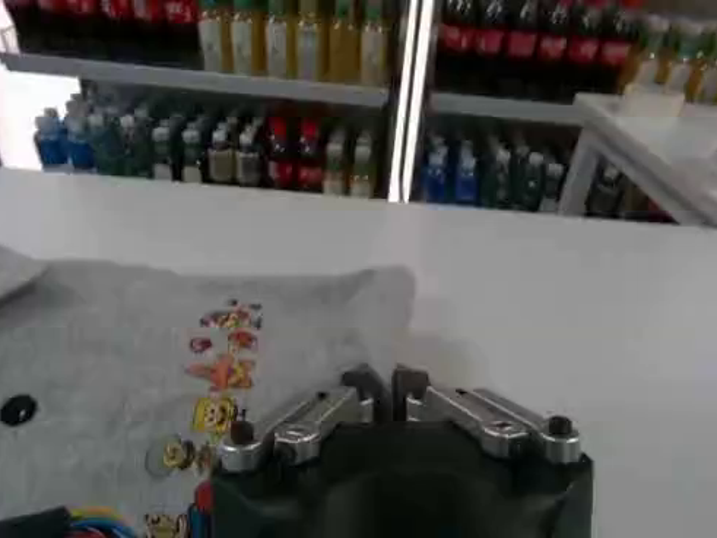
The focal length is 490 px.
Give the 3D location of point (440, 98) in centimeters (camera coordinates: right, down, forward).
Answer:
(18.7, -38.7, 110.2)

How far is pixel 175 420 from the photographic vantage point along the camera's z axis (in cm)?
20.7

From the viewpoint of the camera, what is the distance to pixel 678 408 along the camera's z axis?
0.845 ft

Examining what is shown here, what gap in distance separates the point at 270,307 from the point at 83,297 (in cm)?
9.9

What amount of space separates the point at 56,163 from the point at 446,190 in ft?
3.284

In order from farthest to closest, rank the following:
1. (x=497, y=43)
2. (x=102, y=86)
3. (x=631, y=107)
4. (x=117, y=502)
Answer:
(x=102, y=86), (x=497, y=43), (x=631, y=107), (x=117, y=502)

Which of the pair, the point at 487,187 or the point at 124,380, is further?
the point at 487,187

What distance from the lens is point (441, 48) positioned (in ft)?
3.543

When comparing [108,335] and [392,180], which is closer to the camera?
[108,335]

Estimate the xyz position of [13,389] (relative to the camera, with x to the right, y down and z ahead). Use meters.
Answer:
(-0.153, 0.054, 0.217)

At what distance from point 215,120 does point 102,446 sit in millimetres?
1251

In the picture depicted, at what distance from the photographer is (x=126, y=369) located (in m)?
0.230

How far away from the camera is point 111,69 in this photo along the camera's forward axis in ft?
3.634

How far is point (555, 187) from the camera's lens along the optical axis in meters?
1.198

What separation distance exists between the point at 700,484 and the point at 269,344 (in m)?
0.217

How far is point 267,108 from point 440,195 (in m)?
0.540

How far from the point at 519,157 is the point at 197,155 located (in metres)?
0.807

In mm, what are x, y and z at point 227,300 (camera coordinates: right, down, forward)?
(-73, 18, 272)

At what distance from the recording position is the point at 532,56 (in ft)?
3.534

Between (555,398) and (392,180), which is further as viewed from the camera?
(392,180)

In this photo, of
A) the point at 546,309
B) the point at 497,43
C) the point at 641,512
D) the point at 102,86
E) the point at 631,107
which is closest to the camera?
the point at 641,512

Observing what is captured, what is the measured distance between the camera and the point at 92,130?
118.9 centimetres

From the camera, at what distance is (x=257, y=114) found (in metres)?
1.353
